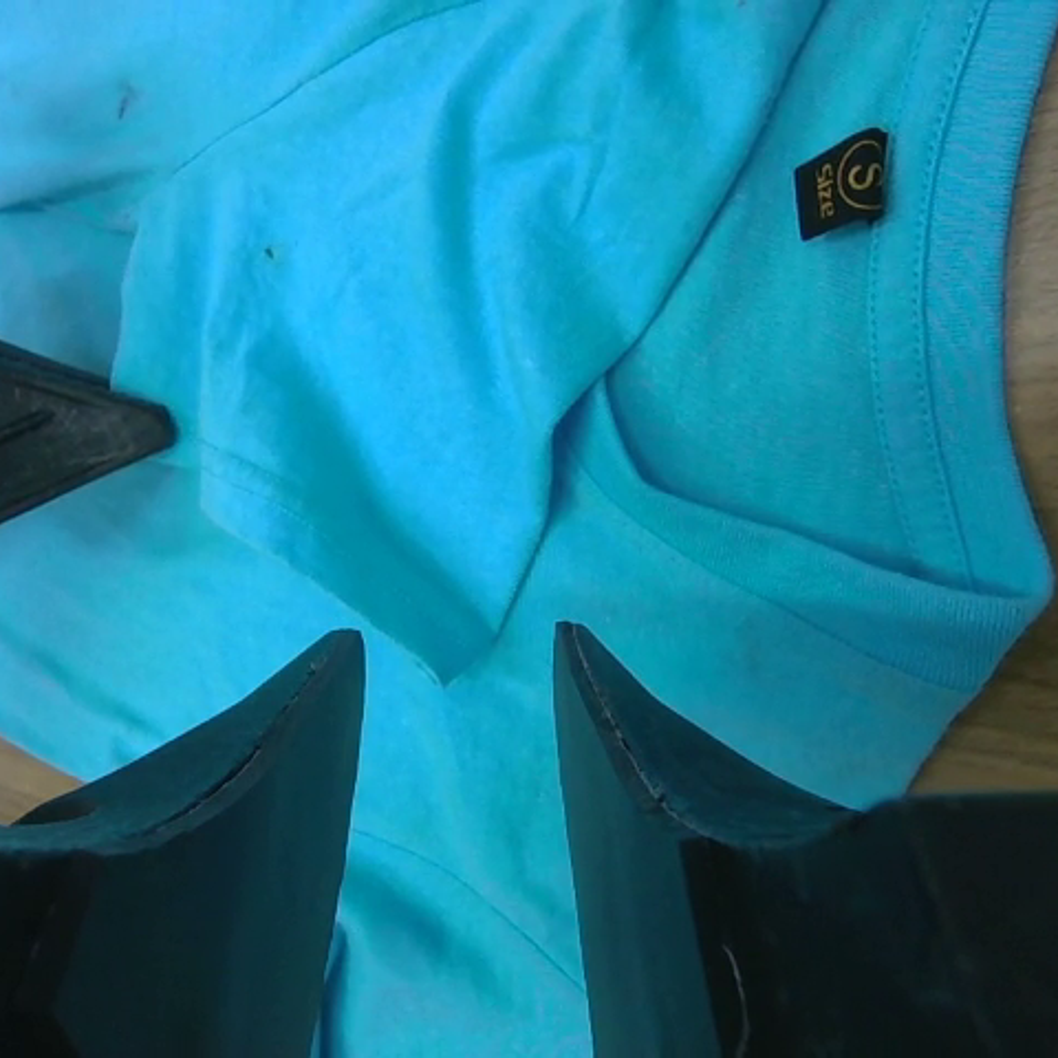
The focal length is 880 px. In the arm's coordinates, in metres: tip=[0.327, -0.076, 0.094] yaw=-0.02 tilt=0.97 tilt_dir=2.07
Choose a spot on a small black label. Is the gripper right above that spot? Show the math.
Small black label: pixel (843, 181)
Where the gripper would land: (635, 597)
Gap right in the picture ≈ 0.047 m
Gap up in the picture ≈ 0.083 m
Picture right, in the arm's axes = (cos(yaw), sin(yaw)) = (cos(-0.02), sin(-0.02)) = (1.000, -0.020)
Picture up, in the arm's axes = (-sin(yaw), cos(yaw)) = (0.020, 1.000)
Move = gap right × picture right + gap up × picture up = 0.047 × (1.000, -0.020) + 0.083 × (0.020, 1.000) = (0.049, 0.082) m
New position = tip + move = (0.327, -0.076) + (0.049, 0.082) = (0.376, 0.006) m
Length of the move = √(0.049² + 0.082²) = 0.096 m
Lined up (within 0.02 m)? 0.096 ≥ 0.02, so no
